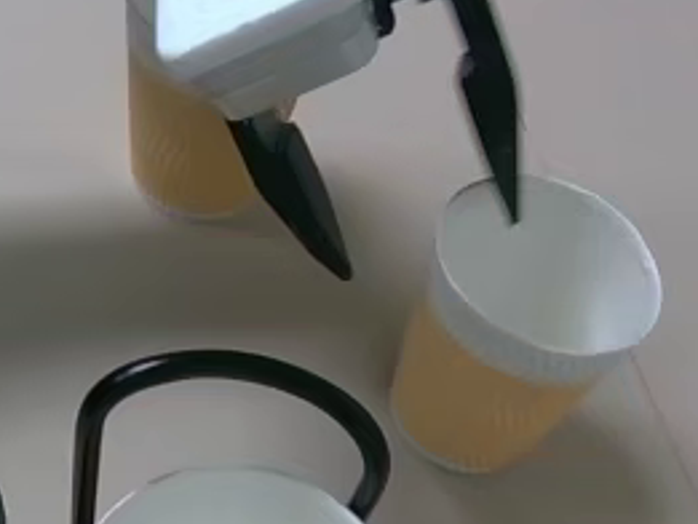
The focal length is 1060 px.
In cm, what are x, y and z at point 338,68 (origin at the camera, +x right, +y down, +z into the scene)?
(-0.3, -4.5, 26.0)

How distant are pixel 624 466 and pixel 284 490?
188 millimetres

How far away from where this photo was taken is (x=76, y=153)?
42.0cm

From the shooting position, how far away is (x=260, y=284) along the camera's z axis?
0.399 meters

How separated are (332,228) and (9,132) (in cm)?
14.9

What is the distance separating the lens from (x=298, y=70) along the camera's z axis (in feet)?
0.843

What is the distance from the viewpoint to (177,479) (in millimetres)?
230

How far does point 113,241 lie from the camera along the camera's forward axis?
0.396m

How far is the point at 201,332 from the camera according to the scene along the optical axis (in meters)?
0.378

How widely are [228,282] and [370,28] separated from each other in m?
0.162

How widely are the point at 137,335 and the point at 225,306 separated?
0.035 m

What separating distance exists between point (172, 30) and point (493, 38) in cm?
8.0

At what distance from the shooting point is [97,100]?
0.441 meters

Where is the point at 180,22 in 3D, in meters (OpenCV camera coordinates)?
(-0.039, -0.054, 0.246)

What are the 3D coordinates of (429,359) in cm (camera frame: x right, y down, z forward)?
(2.5, 3.2, 34.1)

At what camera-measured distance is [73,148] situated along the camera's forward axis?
16.58 inches

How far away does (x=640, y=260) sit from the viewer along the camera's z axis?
1.084 ft
